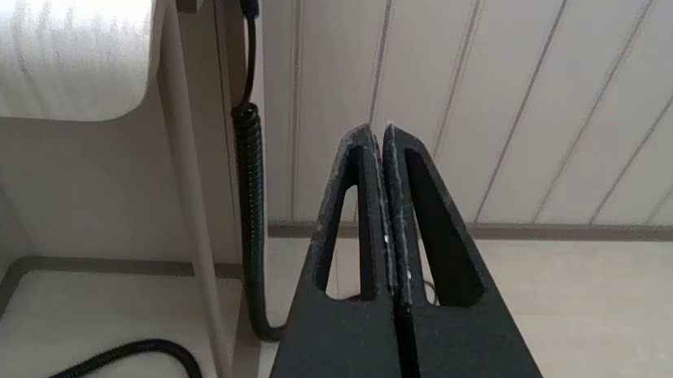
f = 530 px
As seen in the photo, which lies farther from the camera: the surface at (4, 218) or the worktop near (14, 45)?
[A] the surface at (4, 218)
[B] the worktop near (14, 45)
[A] the surface at (4, 218)

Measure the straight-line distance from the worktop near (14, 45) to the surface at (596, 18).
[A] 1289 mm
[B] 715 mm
[B] 715 mm

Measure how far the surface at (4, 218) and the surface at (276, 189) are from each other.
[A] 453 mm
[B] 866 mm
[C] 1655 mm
[A] 453 mm

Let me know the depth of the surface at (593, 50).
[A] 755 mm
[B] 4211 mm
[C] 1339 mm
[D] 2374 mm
[A] 755 mm

